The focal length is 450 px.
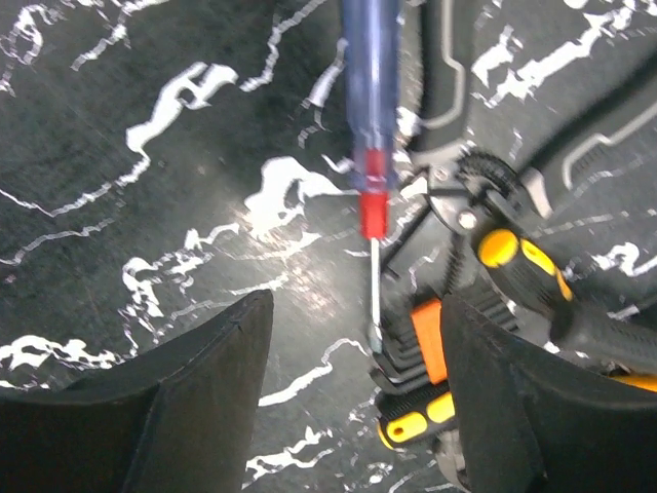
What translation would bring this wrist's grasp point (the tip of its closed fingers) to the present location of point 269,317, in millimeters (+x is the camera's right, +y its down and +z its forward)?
(-28, 5, 2)

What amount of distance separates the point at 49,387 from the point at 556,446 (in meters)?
0.250

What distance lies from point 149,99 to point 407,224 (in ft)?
0.386

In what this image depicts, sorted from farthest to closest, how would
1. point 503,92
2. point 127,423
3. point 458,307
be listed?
point 503,92 → point 458,307 → point 127,423

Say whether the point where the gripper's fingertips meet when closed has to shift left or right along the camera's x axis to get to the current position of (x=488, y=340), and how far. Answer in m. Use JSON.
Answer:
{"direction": "right", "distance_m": 0.027}

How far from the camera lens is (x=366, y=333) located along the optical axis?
0.227 m

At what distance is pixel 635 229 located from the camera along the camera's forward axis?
20.8 cm

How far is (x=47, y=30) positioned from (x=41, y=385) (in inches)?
6.64

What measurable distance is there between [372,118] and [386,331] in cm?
10.5

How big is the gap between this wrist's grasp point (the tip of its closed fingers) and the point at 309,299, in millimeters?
71

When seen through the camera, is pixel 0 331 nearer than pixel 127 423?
No

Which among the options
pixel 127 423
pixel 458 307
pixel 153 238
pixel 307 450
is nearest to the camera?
pixel 127 423

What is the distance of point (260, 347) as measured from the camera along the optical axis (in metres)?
0.135

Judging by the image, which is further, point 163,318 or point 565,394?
point 163,318

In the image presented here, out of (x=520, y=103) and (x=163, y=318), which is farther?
(x=163, y=318)

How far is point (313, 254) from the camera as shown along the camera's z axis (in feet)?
0.678

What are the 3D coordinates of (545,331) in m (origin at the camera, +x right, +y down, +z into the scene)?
(0.118, 0.046, 0.232)

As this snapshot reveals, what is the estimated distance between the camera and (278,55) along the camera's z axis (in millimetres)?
170

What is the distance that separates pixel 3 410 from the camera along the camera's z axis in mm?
43

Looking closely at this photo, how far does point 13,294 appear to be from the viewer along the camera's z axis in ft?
0.687

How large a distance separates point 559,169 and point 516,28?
0.060 meters

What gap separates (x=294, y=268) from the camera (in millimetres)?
209

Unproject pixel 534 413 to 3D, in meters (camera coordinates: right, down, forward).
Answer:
(0.032, 0.026, 0.066)

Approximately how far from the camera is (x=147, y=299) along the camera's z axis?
8.40 inches

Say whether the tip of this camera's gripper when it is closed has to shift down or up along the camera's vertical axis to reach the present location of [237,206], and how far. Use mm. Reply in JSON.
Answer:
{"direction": "up", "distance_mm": 36}

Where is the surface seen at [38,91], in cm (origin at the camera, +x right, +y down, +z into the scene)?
(-10.8, -5.8, 17.3)

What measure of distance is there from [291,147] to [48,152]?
95 mm
